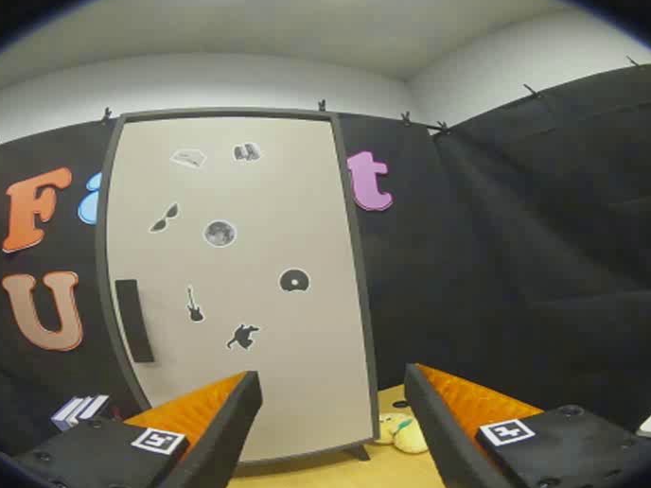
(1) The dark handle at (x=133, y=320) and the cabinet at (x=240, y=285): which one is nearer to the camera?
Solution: It looks like the dark handle is nearer.
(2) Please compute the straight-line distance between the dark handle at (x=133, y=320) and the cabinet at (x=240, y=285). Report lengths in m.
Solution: That's roughly 0.165 metres.
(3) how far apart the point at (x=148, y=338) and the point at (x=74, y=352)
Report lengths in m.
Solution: About 0.587 metres apart.
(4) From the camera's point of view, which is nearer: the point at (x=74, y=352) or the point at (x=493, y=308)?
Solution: That's the point at (x=74, y=352).
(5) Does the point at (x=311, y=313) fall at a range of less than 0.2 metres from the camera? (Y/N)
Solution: N
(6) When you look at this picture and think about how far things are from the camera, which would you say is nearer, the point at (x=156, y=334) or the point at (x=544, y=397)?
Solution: The point at (x=156, y=334), by the look of it.
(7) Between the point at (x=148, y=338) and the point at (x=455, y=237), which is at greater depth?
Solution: the point at (x=455, y=237)
